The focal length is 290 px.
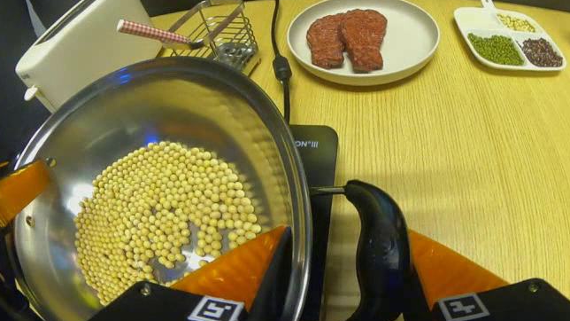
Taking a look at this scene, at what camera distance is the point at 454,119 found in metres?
0.255

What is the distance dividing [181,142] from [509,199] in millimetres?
296

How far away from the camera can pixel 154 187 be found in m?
0.218

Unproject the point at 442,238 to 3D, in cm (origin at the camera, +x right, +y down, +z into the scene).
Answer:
(12.7, 8.0, 20.4)

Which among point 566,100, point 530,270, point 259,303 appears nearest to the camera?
point 259,303

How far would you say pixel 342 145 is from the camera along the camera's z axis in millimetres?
276

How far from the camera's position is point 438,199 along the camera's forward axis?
0.727 feet

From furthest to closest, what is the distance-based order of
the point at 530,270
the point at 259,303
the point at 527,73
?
the point at 527,73 > the point at 530,270 > the point at 259,303

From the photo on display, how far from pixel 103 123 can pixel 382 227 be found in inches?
9.49

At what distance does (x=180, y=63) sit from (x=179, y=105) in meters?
0.039

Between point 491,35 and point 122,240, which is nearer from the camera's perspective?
point 122,240

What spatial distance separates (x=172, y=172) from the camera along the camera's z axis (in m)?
0.222

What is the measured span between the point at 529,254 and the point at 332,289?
0.174 metres

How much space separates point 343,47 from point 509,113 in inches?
8.76

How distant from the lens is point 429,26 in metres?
0.304

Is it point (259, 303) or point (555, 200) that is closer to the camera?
point (259, 303)

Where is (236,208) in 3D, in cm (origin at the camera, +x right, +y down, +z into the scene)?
(-3.5, 3.9, 19.7)

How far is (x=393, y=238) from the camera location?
0.342 feet

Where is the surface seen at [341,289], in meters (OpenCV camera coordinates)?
(0.038, 0.117, 0.200)

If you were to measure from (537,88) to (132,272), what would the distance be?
0.476 m

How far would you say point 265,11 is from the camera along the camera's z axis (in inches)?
16.97

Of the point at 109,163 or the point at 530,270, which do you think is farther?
the point at 109,163

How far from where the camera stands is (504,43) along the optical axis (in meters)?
0.269
